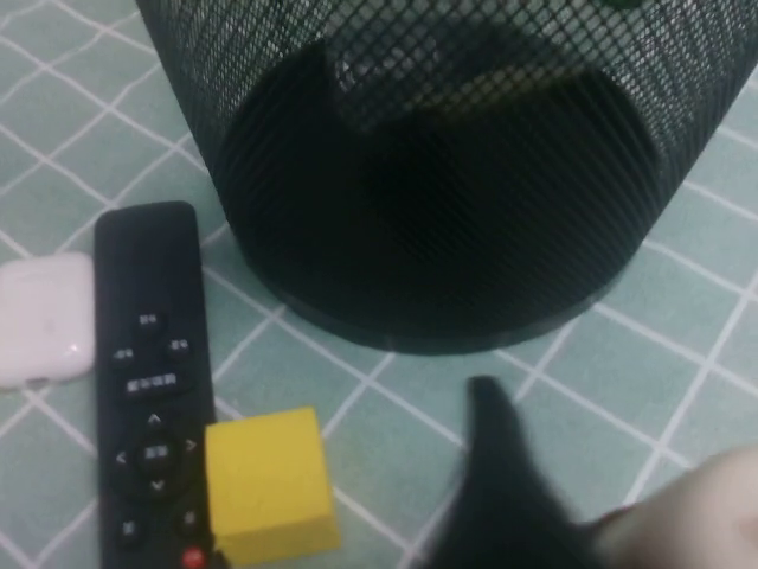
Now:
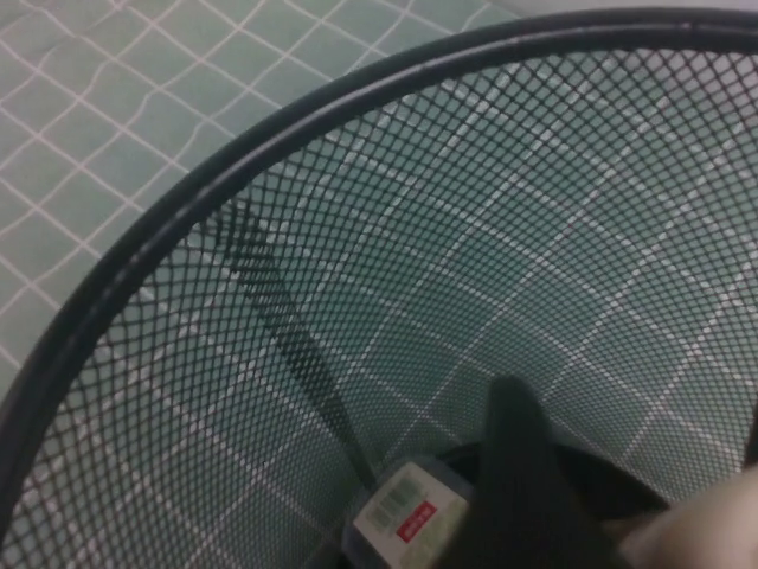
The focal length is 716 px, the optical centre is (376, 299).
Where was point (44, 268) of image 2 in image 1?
out of view
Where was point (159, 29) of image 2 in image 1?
out of view
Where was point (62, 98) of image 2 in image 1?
out of view
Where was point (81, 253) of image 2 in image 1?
out of view
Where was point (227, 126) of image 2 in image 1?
out of view
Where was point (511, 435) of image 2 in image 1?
on the gripper
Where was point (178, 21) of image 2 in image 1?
out of view
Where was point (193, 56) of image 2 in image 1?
out of view
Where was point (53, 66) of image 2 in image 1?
out of view
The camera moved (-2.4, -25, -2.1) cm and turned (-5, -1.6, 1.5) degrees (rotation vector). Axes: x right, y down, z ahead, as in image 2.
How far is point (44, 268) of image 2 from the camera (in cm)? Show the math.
In image 1: out of view, so can't triangulate
Estimated depth ≈ 47.9 cm
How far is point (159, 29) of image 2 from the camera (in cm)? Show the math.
In image 1: out of view, so can't triangulate
Estimated depth ≈ 58.3 cm
